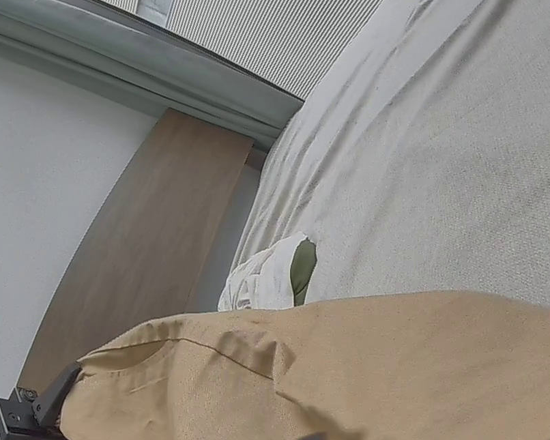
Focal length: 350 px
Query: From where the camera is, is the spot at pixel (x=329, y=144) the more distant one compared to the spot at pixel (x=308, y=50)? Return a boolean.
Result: false
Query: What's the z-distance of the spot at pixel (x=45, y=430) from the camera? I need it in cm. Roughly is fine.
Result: approximately 29 centimetres
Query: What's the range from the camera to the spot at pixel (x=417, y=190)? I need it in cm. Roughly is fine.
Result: approximately 32 centimetres
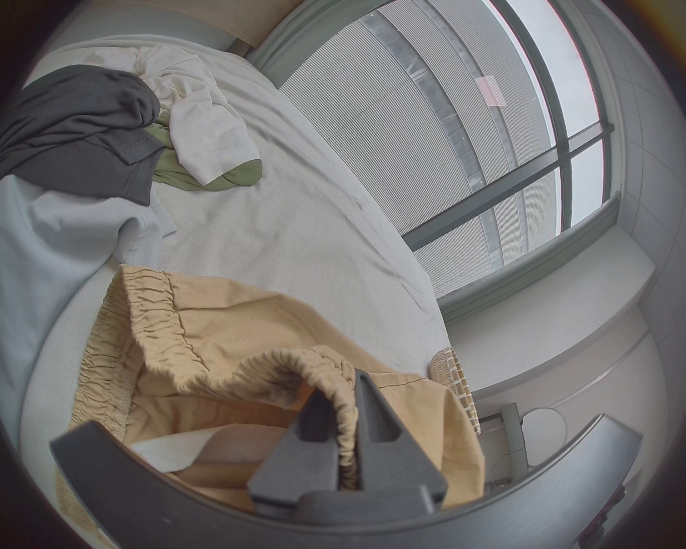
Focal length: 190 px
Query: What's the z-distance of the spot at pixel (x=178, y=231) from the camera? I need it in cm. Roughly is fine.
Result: approximately 13 centimetres
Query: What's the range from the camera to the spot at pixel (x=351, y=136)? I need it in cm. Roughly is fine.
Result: approximately 92 centimetres
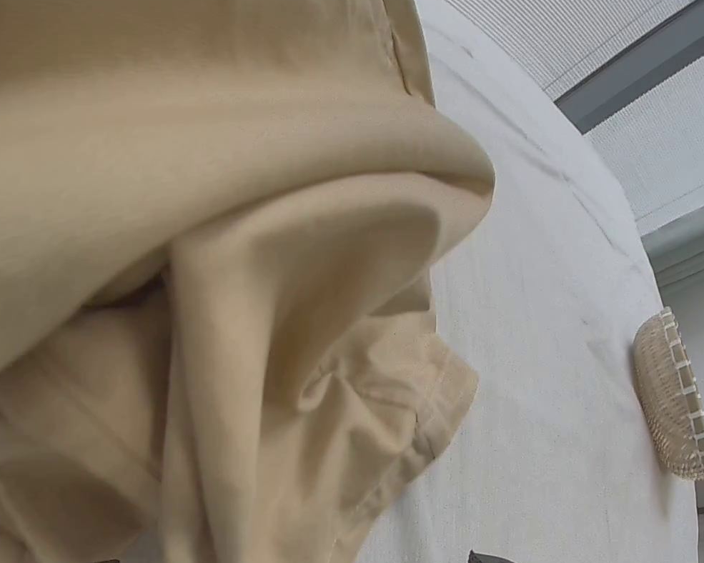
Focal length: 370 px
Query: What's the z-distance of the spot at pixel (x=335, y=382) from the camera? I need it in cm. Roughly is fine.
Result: approximately 12 centimetres
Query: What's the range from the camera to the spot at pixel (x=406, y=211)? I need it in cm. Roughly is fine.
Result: approximately 7 centimetres
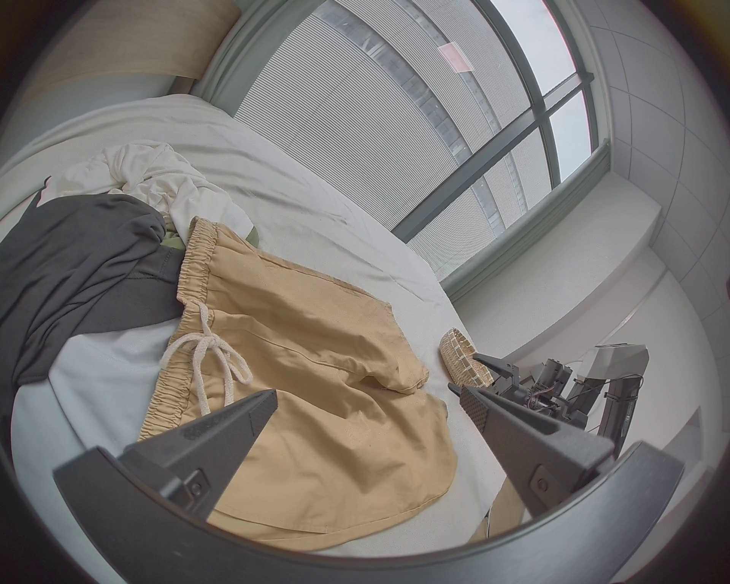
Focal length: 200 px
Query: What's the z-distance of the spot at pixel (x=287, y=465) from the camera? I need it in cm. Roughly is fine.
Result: approximately 15 centimetres
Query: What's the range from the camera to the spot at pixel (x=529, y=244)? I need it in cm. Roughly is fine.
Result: approximately 155 centimetres
